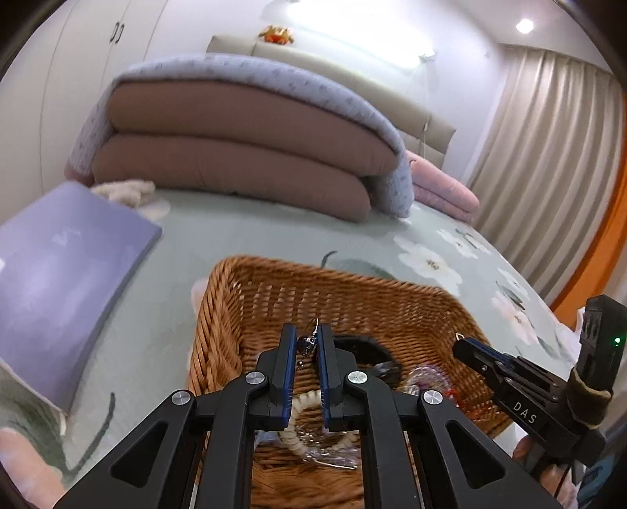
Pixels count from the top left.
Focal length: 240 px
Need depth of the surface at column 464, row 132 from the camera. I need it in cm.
Around 159 centimeters.

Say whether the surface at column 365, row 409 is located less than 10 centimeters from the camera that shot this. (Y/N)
Y.

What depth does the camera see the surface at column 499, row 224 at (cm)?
Around 147 centimeters.

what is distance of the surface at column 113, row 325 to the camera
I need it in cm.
Around 16 centimeters.

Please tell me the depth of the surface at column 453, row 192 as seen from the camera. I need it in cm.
Around 111 centimeters.

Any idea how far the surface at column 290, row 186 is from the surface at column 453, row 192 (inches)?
Around 43 inches.

